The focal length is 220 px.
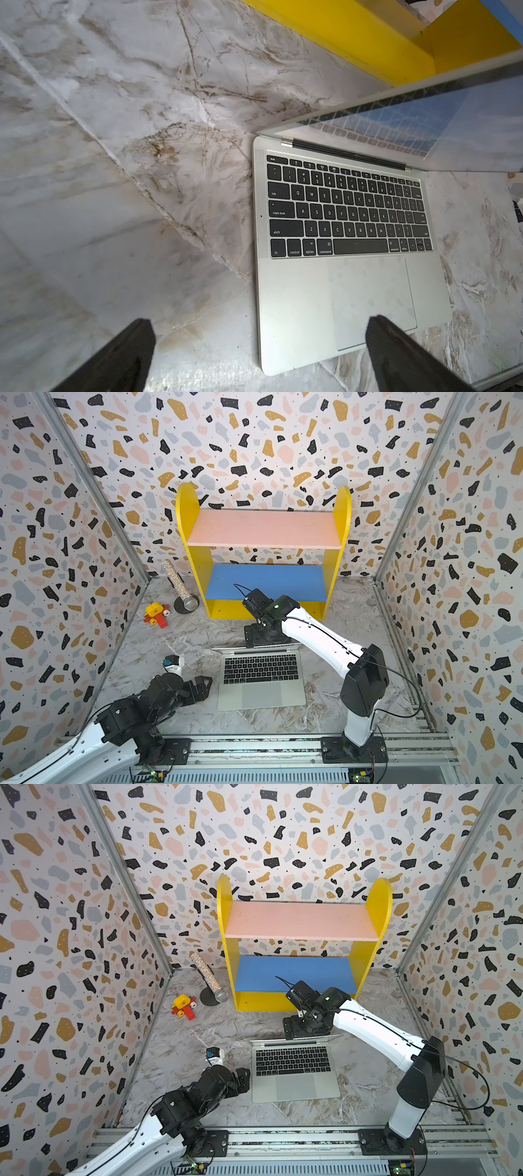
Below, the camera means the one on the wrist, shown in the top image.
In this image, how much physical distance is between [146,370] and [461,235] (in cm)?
49.6

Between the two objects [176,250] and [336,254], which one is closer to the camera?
[176,250]

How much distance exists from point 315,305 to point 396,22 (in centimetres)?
49.3

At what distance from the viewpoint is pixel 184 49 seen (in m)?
0.22

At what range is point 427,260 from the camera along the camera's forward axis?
12.60 inches

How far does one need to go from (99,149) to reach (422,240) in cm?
40.9

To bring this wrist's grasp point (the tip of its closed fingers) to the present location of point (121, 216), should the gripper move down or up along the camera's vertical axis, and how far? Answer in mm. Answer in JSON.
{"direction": "up", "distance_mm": 39}

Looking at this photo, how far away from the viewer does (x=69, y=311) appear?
0.464 ft

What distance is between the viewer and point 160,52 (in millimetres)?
213

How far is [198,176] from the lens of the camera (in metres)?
0.20

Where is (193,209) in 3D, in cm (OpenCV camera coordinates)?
(-5.9, 1.1, 19.2)

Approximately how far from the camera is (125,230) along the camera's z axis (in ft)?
0.55

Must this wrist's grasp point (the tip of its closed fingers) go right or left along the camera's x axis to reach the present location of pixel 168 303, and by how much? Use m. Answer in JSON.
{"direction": "left", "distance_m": 0.072}

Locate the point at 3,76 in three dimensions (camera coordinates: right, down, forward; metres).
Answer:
(-0.180, -0.078, 0.157)

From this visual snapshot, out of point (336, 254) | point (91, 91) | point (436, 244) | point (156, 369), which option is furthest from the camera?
point (436, 244)

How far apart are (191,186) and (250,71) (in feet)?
0.48

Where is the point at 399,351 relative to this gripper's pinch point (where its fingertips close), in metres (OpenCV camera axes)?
(0.046, -0.005, -0.021)

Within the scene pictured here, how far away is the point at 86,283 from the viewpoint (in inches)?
5.87

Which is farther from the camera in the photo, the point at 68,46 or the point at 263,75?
the point at 263,75

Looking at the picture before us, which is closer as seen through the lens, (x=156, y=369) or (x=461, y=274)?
(x=156, y=369)

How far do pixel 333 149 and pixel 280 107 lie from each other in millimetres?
77

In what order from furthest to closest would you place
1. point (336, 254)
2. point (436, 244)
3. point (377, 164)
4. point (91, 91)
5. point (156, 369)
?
point (436, 244)
point (377, 164)
point (336, 254)
point (91, 91)
point (156, 369)

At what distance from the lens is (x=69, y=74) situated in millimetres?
175

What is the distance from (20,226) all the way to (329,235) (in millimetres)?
256

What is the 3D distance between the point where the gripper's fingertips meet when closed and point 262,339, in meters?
0.11

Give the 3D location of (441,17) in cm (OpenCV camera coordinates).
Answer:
(35.5, -33.1, 45.0)

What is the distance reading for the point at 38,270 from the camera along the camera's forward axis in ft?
0.46
